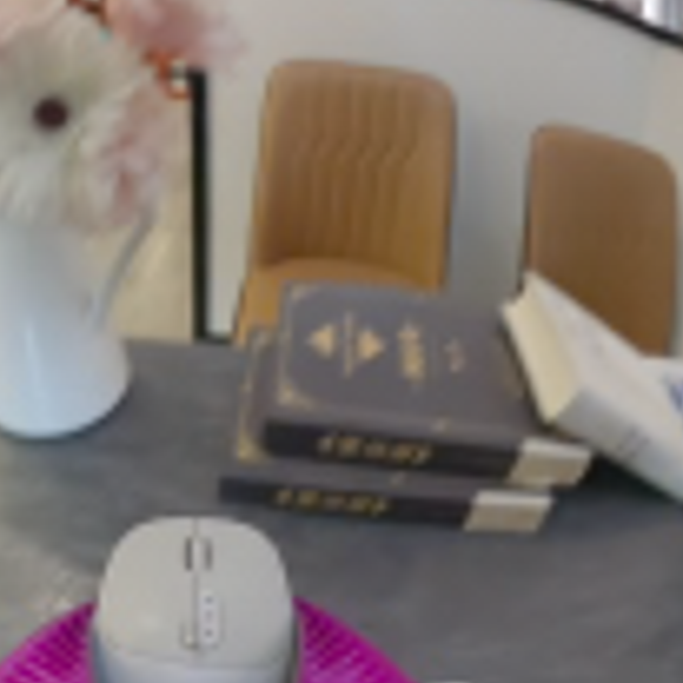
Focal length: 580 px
(1) How far does the camera sit from pixel (x=494, y=248)?
Solution: 1.460 meters
(2) Distance of pixel (x=142, y=407) from the lens?
Solution: 0.436 meters
(3) Find the depth of pixel (x=3, y=328).
Solution: 0.354 meters
